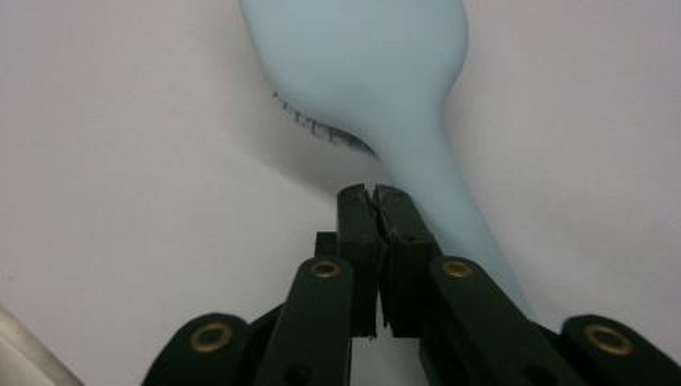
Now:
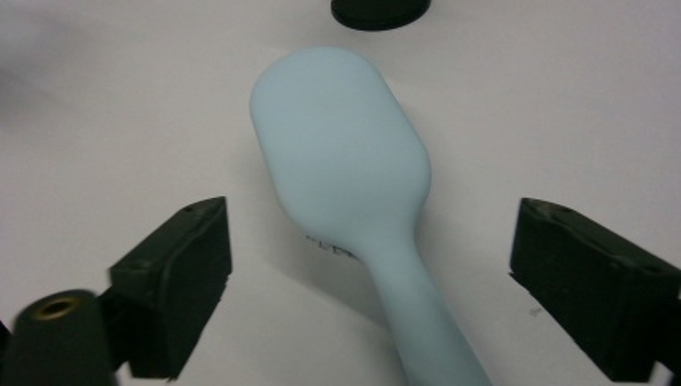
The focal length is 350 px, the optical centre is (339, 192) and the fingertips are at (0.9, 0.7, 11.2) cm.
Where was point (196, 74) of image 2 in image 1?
out of view
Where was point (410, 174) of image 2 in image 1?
[444, 44]
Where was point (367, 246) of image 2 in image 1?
[378, 129]
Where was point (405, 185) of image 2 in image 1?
[436, 57]
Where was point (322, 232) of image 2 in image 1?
[319, 109]
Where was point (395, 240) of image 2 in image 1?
[417, 123]
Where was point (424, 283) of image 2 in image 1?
[451, 178]
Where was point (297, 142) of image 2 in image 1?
out of view
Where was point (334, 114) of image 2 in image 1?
out of view
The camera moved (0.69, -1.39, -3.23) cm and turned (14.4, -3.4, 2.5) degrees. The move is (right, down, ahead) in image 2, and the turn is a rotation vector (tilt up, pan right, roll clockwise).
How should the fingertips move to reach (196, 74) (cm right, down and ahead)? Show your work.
Match in image 1: out of view, so can't triangulate
Depth by eye: about 27.0 cm
Right of the camera = (x - centre x) * depth / focal length = (196 - 339) * 27.0 / 350 = -11.0 cm
Down from the camera = (y - centre y) * depth / focal length = (74 - 192) * 27.0 / 350 = -9.1 cm
Offset = (right, down, depth) - fingertips = (-11.0, -9.1, 27.0) - (0.9, 0.7, 11.2) = (-11.9, -9.8, 15.8) cm
Between the fingers? no
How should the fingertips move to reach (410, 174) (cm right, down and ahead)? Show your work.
Match in image 1: (444, 44)
Lens distortion: small
With the camera's turn undone = (444, 44) rotated by (-14.4, 3.4, -2.5) degrees = (454, 133)
Disparity in x = 454 - 410 = 44 px
Pixels from centre = 454 - 339 = 115 px
Depth = (focal length * move right - pixels from centre * move ahead) / disparity = (350 * 0.69 - 115 * (-3.23)) / 44 = (241.5 - (-371.45)) / 44 = 612.95 / 44 = 13.9 cm
Right of the camera = (x - centre x) * depth / focal length = (410 - 339) * 13.9 / 350 = 2.8 cm
Down from the camera = (y - centre y) * depth / focal length = (174 - 192) * 13.9 / 350 = -0.7 cm
Offset = (right, down, depth) - fingertips = (2.8, -0.7, 13.9) - (0.9, 0.7, 11.2) = (1.9, -1.4, 2.7) cm
Between the fingers? no
